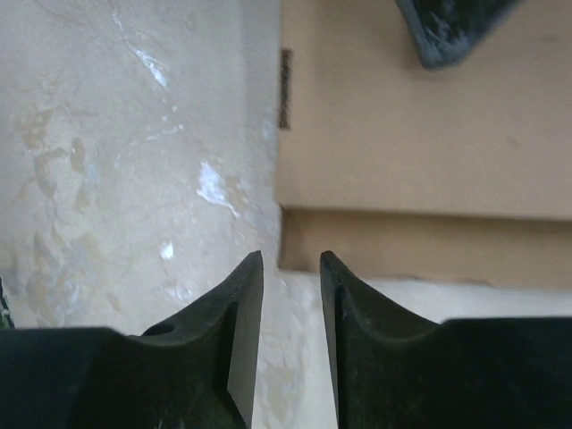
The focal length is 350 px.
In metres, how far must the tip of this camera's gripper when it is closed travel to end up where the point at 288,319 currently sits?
0.077

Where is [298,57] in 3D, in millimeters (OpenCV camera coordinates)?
(2, -60, 131)

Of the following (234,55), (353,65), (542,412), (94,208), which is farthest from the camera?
(94,208)

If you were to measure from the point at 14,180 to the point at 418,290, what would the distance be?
24.3cm

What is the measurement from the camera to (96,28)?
181 millimetres

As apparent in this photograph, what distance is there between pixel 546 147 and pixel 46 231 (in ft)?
0.845

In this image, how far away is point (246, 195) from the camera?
19.7cm

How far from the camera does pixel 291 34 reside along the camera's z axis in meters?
0.129

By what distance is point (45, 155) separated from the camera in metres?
0.197

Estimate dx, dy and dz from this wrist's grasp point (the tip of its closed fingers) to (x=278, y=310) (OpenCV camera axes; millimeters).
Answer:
(-7, 39, 61)

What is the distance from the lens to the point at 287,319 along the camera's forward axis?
0.212 metres

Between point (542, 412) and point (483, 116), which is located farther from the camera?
point (483, 116)

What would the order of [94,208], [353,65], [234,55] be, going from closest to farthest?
[353,65] < [234,55] < [94,208]

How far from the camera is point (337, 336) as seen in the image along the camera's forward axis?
0.083 meters

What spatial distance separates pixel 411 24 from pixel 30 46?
19.6 centimetres

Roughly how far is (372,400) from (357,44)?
118mm

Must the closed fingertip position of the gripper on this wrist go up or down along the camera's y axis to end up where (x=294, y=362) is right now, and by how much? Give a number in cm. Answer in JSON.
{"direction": "down", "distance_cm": 7.3}

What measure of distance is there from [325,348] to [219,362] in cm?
16.6

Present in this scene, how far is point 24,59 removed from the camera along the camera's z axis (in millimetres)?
186

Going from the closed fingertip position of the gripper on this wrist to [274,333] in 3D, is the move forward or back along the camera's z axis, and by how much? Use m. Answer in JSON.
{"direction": "forward", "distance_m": 0.065}

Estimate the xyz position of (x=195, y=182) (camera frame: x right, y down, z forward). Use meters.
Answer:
(-0.054, -0.021, 0.197)

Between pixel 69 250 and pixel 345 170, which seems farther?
pixel 69 250

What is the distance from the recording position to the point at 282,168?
139 millimetres

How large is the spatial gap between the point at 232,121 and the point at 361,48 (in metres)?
0.084

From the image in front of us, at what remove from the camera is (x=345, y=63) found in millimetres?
130

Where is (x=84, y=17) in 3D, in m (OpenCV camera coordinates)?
(-0.108, -0.105, 0.180)
